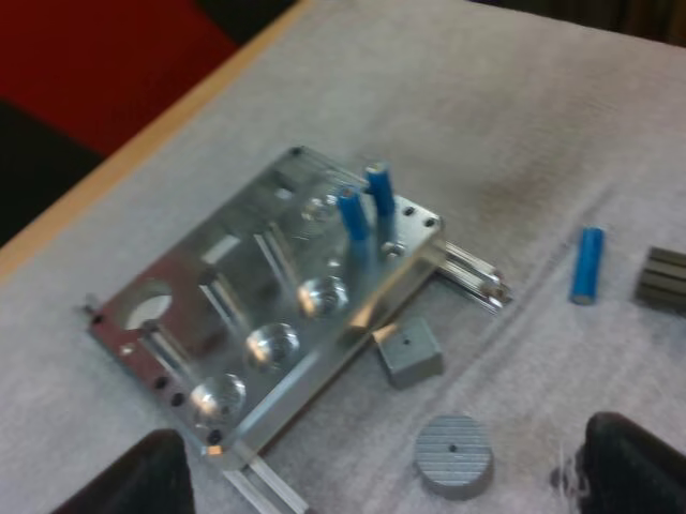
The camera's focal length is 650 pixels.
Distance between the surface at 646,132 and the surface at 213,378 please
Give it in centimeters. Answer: Around 42.9 cm
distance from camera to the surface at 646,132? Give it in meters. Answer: Around 0.586 m
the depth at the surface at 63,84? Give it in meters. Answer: Around 0.994 m
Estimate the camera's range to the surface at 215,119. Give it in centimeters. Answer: Around 75.7 cm
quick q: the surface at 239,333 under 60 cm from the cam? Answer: Yes
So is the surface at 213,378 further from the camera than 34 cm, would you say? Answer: Yes
